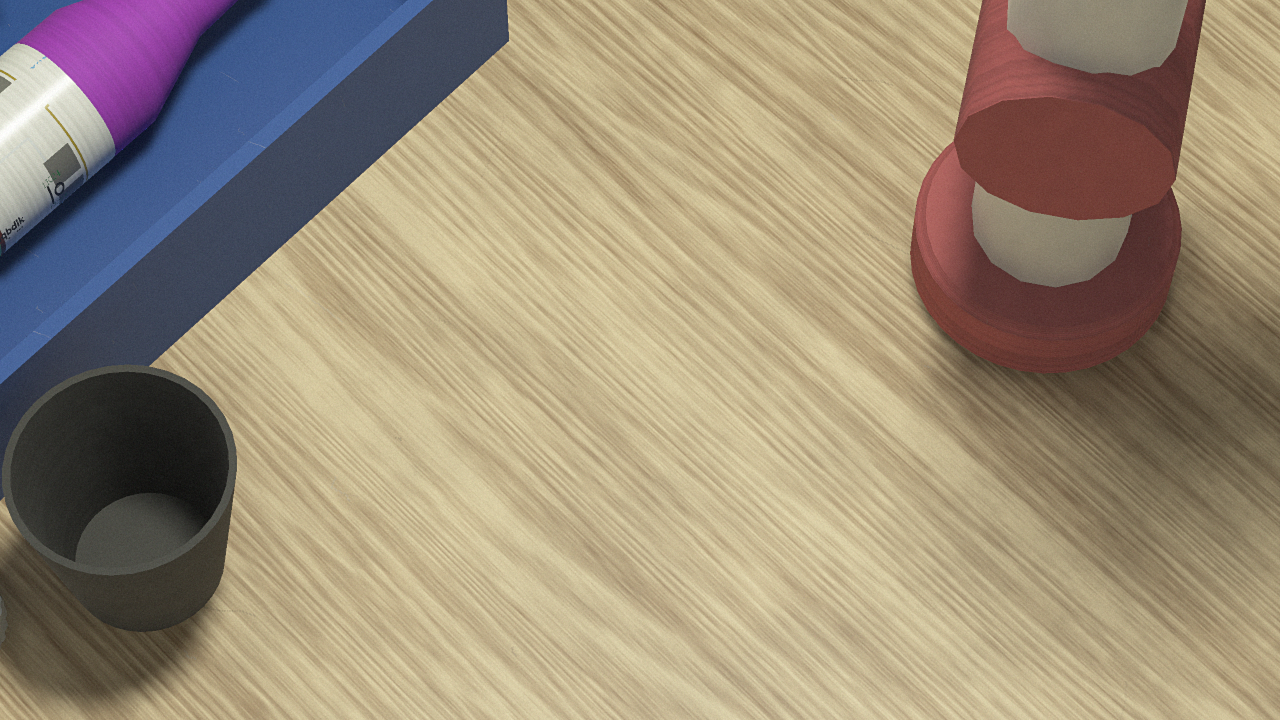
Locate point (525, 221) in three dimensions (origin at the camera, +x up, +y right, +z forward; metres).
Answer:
(0.057, -0.047, 1.401)

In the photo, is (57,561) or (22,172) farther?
(22,172)

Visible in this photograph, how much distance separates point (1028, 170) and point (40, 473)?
385 mm

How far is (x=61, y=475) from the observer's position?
1.301 meters

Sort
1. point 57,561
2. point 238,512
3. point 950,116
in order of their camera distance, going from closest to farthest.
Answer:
point 57,561
point 238,512
point 950,116

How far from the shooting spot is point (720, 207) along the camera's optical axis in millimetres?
1404

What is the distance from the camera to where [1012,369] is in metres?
1.369

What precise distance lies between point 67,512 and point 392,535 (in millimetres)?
125

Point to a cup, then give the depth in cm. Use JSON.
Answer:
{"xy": [126, 492], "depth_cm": 133.5}

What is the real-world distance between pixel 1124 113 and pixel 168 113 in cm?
42.5

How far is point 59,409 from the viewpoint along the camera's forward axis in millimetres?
1279

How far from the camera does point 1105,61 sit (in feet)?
3.951

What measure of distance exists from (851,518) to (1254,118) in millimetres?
253

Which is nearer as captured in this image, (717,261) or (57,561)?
(57,561)

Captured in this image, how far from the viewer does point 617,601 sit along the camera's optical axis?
4.334ft

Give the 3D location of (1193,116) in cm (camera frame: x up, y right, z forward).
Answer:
(10.1, 23.0, 142.5)

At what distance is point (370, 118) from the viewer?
4.544 feet

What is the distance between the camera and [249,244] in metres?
1.371
